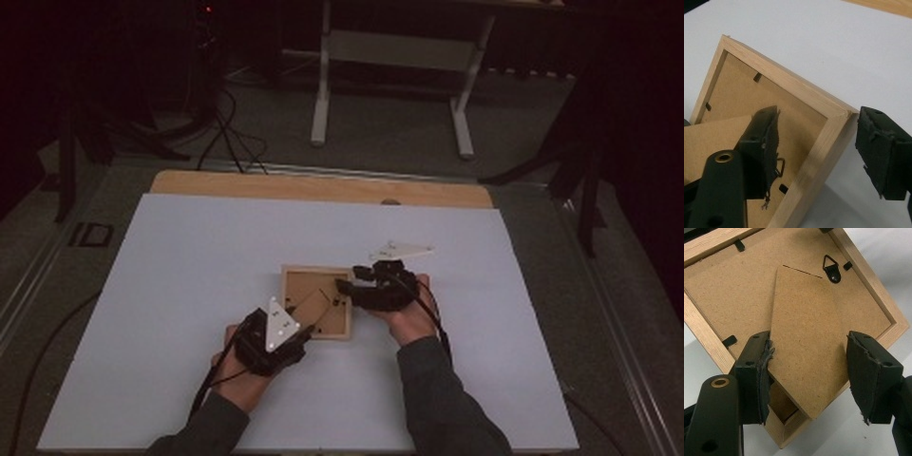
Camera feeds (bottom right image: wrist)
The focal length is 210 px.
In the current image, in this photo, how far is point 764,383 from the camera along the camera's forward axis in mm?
73

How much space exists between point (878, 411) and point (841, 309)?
0.080 metres

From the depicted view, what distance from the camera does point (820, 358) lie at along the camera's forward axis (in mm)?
92

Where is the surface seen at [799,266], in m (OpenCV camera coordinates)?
(0.001, -0.048, 0.130)

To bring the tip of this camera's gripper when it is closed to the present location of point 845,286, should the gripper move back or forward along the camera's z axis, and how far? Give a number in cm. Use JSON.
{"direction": "forward", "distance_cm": 2.8}

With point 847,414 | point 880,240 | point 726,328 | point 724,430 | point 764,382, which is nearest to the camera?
point 724,430

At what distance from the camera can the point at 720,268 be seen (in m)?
0.110

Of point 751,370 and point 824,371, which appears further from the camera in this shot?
point 824,371

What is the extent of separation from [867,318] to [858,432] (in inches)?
2.92

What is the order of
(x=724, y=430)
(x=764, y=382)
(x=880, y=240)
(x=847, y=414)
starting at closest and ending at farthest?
1. (x=724, y=430)
2. (x=764, y=382)
3. (x=847, y=414)
4. (x=880, y=240)

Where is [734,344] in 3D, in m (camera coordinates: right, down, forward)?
(-0.033, 0.001, 0.106)

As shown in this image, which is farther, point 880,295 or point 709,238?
point 880,295

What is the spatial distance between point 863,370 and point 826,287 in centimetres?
6.7

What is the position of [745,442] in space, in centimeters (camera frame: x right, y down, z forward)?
(-3.4, 6.5, 13.3)

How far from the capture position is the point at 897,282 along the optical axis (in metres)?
0.213

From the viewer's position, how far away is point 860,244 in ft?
0.884

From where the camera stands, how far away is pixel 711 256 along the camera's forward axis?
0.357ft

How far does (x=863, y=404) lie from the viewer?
3.09 inches

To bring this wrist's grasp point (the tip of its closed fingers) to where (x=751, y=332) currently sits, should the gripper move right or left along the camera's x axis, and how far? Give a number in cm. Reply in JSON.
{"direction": "left", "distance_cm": 3.0}

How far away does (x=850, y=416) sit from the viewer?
0.444 feet

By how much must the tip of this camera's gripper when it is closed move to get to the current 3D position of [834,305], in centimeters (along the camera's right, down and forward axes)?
(1.5, -2.8, 0.4)

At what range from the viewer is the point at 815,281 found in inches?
4.96

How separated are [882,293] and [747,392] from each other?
119 millimetres

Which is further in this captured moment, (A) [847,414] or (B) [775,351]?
(A) [847,414]

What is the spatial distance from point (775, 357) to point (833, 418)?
0.076m

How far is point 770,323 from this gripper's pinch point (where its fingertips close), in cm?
2.7

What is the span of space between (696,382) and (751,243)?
117 mm
